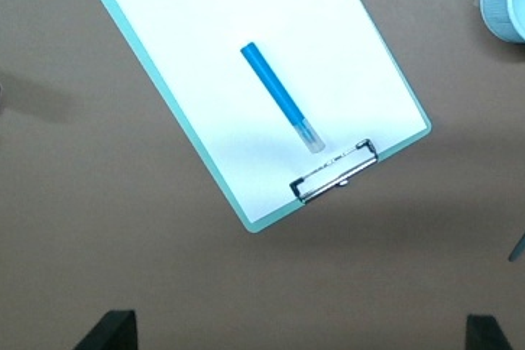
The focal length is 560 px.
Estimate the straight-line distance from the gripper tips to the marker at 250,51.
[A] 0.42 m
[B] 0.60 m
A
